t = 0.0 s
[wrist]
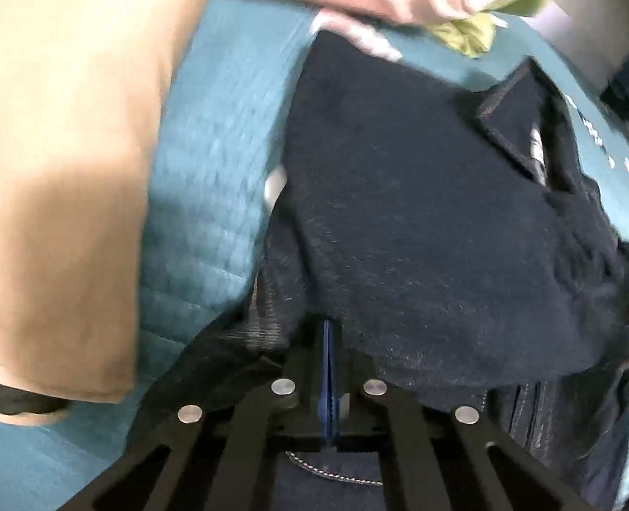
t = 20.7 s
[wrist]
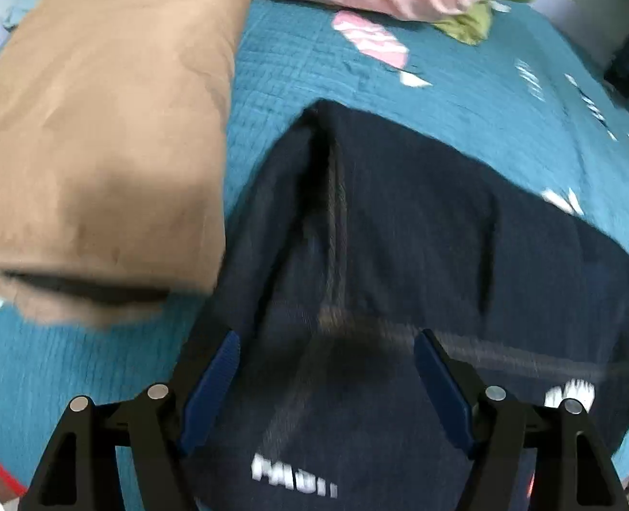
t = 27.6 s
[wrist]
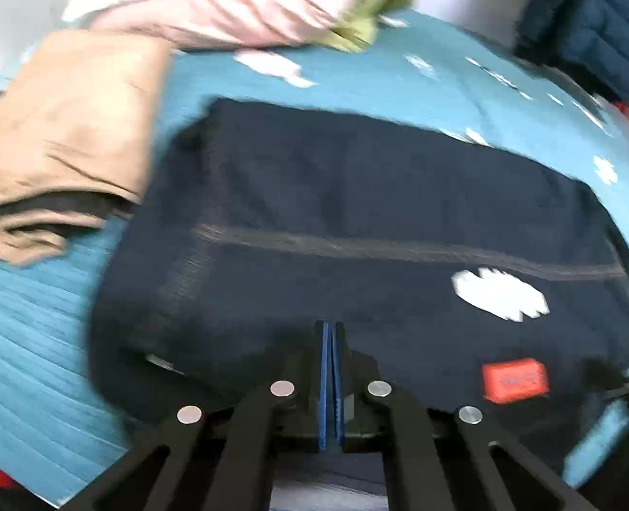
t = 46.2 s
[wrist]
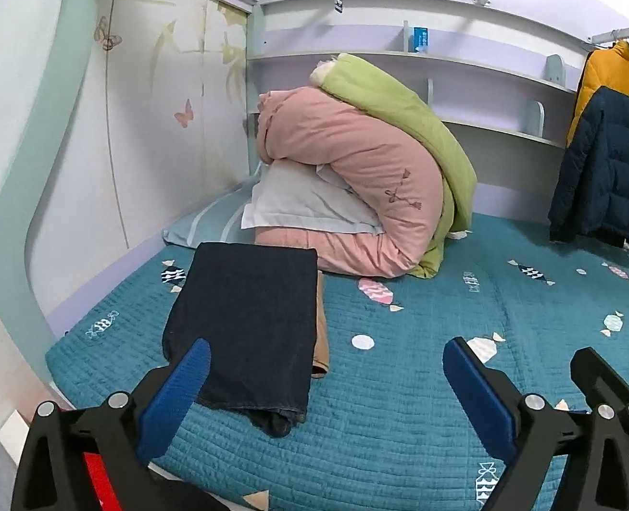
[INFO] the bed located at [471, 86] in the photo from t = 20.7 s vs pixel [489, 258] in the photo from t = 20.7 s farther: the bed located at [471, 86] in the photo from t = 20.7 s
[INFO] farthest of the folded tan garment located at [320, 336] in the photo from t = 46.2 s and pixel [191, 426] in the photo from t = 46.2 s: the folded tan garment located at [320, 336] in the photo from t = 46.2 s
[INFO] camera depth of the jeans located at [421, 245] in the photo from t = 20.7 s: 17.8 centimetres
